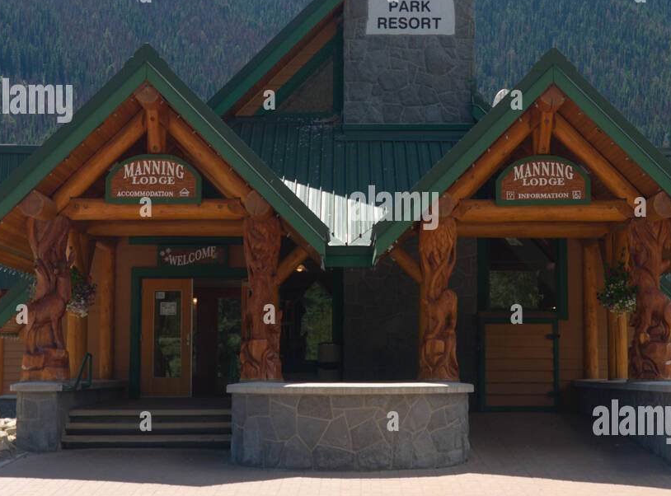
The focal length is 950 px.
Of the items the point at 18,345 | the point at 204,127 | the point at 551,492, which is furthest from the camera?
the point at 18,345

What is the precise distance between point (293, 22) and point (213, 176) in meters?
6.27

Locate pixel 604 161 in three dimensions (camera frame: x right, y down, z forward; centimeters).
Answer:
(377, -121, 1315)

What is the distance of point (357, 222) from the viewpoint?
47.4 ft

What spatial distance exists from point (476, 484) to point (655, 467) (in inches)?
106

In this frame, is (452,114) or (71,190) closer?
(71,190)

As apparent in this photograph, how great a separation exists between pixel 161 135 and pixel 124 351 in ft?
18.2

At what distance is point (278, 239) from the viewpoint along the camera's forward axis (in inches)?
524

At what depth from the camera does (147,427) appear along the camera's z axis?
543 inches

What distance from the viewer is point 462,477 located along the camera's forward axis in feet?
37.7

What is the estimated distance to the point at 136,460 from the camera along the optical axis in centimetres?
1256

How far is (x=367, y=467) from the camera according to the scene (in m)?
12.0

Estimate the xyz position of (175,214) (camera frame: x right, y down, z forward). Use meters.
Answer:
(-2.23, -0.47, 13.48)

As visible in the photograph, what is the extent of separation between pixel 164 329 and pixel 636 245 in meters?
8.83

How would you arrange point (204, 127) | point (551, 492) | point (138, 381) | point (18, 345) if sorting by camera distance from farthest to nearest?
point (18, 345), point (138, 381), point (204, 127), point (551, 492)

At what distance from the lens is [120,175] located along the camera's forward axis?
13.4 m

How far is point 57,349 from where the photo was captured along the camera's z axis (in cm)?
1349

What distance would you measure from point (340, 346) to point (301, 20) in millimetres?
6236

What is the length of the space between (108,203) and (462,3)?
8.58 m

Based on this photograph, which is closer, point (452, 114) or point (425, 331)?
point (425, 331)

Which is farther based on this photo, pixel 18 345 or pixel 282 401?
pixel 18 345

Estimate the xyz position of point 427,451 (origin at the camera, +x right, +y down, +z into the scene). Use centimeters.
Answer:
(117, 259, 1212)

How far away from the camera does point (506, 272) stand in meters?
17.3
